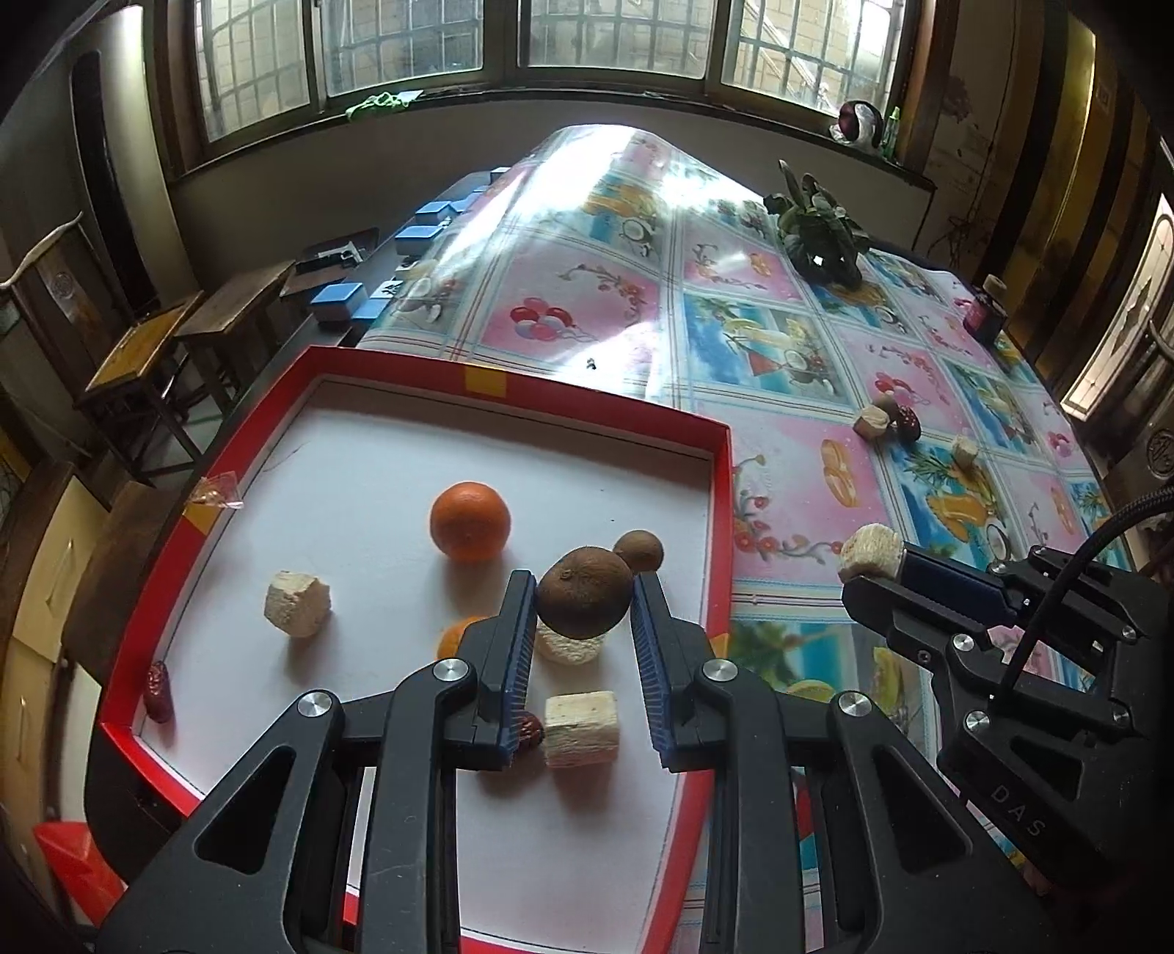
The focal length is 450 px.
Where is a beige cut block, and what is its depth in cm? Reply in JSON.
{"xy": [585, 720], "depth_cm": 14.0}
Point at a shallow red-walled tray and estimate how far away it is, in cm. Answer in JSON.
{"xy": [572, 859], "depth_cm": 12.7}
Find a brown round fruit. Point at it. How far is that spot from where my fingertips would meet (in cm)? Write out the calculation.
Where the fingertips would meet: at (581, 598), depth ≈ 13.1 cm
Brown round fruit: at (585, 594), depth ≈ 11.2 cm
Forward = object depth − fingertip depth = 11.2 − 13.1 = -1.9 cm
Right of the fingertips ≈ 0.1 cm
Down from the fingertips ≈ -0.6 cm
Total distance = √(forward² + right² + down²) = √((-1.9)² + 0.1² + (-0.6)²) = 2.0 cm
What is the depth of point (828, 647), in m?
0.188
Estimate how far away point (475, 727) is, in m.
0.070
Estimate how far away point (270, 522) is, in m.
0.198
